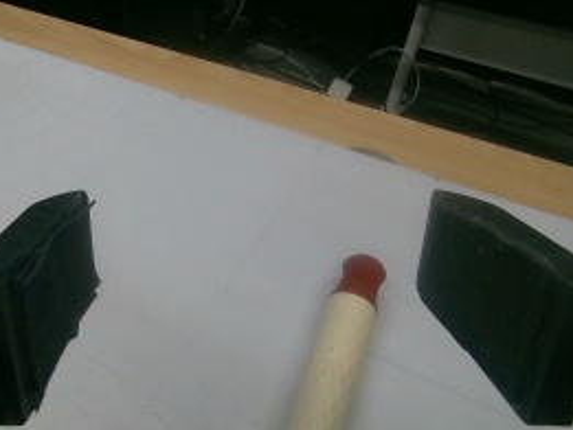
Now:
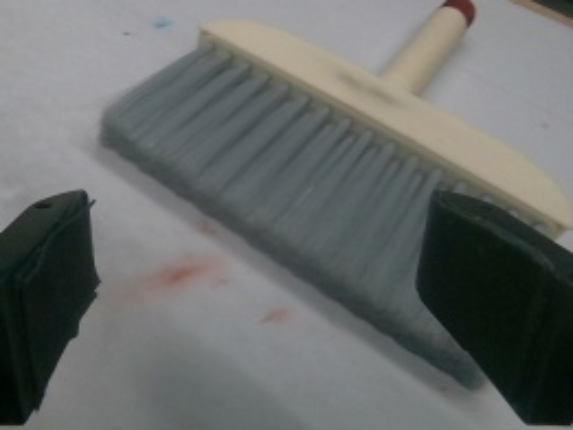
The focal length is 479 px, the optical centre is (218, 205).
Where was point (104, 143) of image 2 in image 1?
out of view
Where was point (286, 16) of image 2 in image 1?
[153, 346]
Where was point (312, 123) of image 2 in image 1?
out of view
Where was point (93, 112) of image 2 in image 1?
out of view
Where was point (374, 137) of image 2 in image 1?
out of view
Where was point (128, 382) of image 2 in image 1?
out of view
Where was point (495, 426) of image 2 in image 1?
out of view
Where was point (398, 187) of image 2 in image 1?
out of view
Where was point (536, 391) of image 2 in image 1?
on the gripper
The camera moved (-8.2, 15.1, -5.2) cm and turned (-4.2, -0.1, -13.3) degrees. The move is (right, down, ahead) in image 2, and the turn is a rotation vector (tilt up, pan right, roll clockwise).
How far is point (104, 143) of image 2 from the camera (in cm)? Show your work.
Match in image 1: out of view, so can't triangulate
Estimated depth ≈ 17.6 cm
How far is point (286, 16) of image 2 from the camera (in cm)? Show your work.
Match in image 1: (153, 346)
Lens distortion: small
Without the rotation = (153, 346) rotated by (4.2, 0.1, 13.3) degrees = (129, 291)
Disparity in y = 291 − 16 = 275 px
Pixels from centre = 291 − 205 = 86 px
Depth = (focal length × move down − pixels from centre × move ahead) ÷ disparity = (479 × 15.1 − 86 × (-5.2)) ÷ 275 = (7232.9 − (-447.2)) ÷ 275 = 7680.1 ÷ 275 = 27.9 cm
